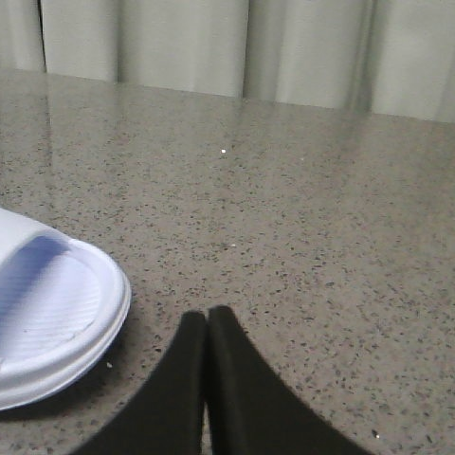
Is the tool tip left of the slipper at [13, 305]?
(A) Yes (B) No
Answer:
B
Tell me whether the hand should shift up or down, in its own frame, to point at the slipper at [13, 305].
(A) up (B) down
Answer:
B
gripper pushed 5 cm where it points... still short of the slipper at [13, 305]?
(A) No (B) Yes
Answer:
B
